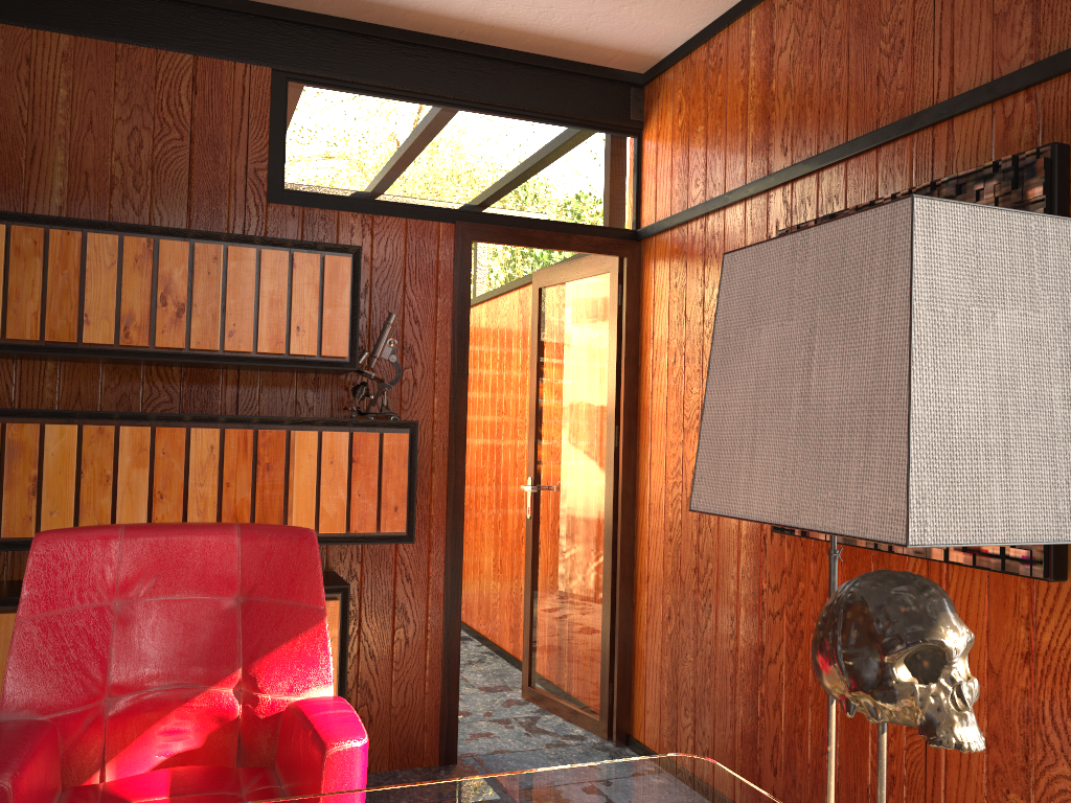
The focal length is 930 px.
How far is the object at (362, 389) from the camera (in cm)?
300.7
